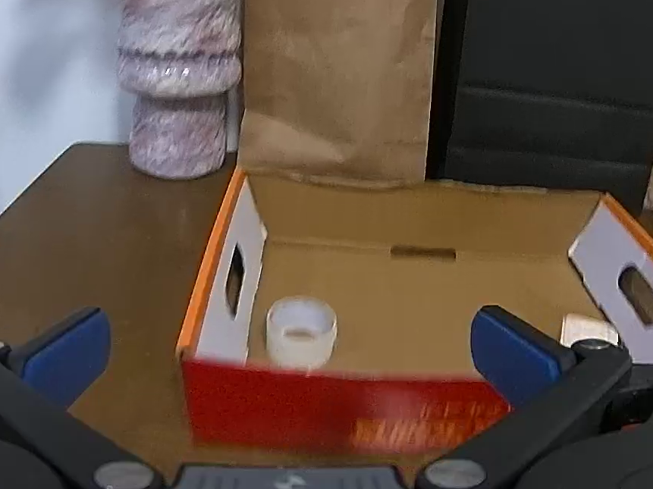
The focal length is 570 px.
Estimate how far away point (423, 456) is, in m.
0.28
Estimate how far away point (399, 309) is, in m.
0.41
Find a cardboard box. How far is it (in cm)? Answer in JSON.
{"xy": [406, 266], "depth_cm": 46.1}
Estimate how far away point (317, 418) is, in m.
0.27
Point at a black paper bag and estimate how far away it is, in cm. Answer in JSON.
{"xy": [562, 2], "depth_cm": 49.7}
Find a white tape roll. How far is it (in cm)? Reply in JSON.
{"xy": [301, 327], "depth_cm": 36.9}
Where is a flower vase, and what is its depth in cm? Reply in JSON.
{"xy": [179, 36], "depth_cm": 51.9}
